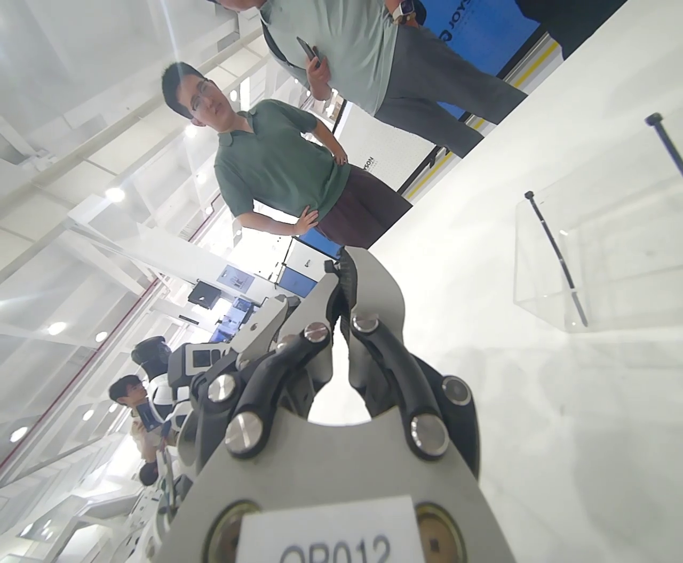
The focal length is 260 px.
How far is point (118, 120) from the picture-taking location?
281.9 centimetres

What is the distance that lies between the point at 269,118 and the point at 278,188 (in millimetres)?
269

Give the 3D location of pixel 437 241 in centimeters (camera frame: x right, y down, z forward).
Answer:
(14.0, -4.2, 37.6)

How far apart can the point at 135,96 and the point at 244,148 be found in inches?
131.49

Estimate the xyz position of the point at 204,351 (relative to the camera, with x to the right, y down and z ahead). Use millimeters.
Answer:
(-140, 81, 238)

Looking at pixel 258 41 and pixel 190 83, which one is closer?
pixel 190 83

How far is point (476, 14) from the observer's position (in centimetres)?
144.5

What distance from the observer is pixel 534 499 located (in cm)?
13.3

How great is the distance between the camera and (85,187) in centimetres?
266.6

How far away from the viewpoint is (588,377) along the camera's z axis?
0.138m

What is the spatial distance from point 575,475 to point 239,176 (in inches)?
42.82

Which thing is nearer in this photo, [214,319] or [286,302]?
[286,302]

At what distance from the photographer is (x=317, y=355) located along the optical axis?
0.078m

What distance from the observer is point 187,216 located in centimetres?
427.3

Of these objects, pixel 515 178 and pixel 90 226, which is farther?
pixel 90 226

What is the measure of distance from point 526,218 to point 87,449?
6208mm

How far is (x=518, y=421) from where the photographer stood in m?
0.160
